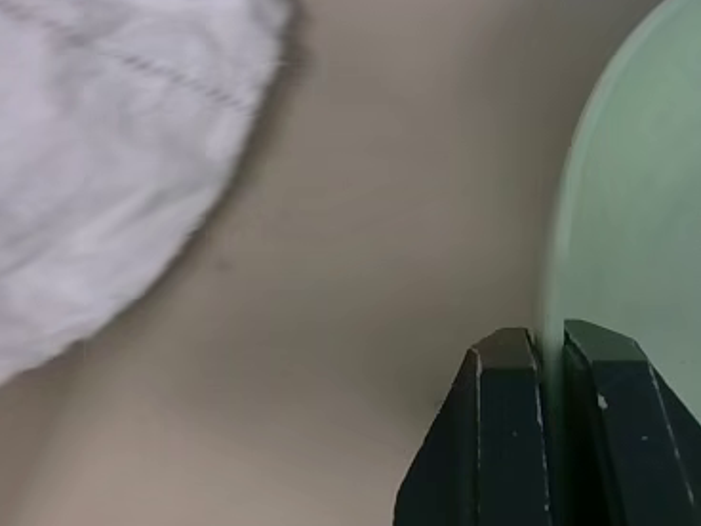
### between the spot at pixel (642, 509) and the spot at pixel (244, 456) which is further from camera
The spot at pixel (244, 456)

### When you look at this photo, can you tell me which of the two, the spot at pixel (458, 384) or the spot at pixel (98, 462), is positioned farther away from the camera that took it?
The spot at pixel (98, 462)

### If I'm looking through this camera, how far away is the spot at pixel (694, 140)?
About 125 mm

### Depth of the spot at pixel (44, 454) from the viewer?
About 115 mm

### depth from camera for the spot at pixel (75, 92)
About 119 mm

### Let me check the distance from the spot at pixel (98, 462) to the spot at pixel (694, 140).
About 110 mm

